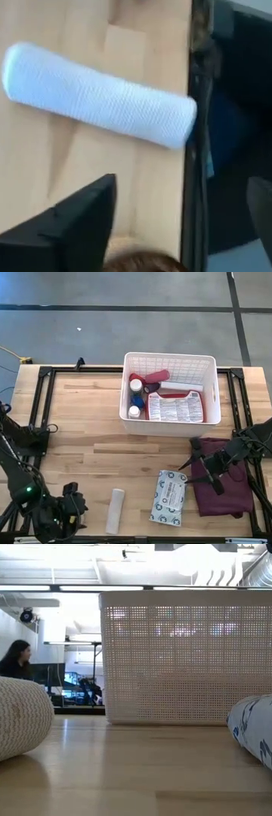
How much should the hand move in the plane normal to the approach direction to point right at the lid at (140, 270)? Round it. Use a full sentence. -> To line the gripper up with the lid at (140, 270), it should move 0.02 metres to the left and 0.07 metres down.
Along the approach axis, how far is the lid at (140, 270) ahead of the jaws? Round it. Use a full sentence. -> The forward offset of the lid at (140, 270) from the gripper's fingertips along the gripper's pointing direction is 0.02 metres.
